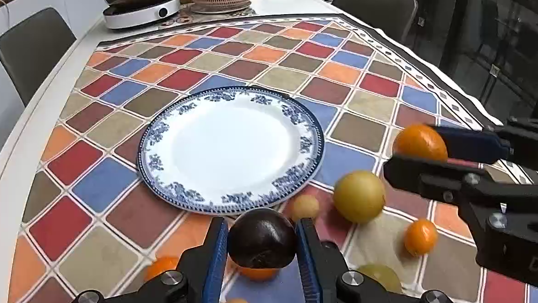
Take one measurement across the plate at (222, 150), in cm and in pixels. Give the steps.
Actual span ≈ 21.2 cm
Opposite edges: (138, 150), (323, 150)
Span in pixels = 323 − 138 = 185 px
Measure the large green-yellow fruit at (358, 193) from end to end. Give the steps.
Actual span ≈ 4.6 cm
Opposite edges: (358, 170), (358, 223)
Span in pixels = 223 − 170 = 53 px
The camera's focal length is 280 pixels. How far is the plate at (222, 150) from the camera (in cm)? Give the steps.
Depth = focal length × actual span / span in pixels = 280 × 21.2 / 185 = 32.1 cm
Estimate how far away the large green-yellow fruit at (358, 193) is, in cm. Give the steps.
Depth = focal length × actual span / span in pixels = 280 × 4.6 / 53 = 24.3 cm
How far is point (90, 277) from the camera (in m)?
0.206
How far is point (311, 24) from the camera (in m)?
0.681
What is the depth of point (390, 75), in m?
0.479
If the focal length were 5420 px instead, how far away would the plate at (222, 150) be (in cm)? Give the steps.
Depth = focal length × actual span / span in pixels = 5420 × 21.2 / 185 = 621.1 cm
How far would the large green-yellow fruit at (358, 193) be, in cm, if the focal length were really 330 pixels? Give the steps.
Depth = focal length × actual span / span in pixels = 330 × 4.6 / 53 = 28.6 cm
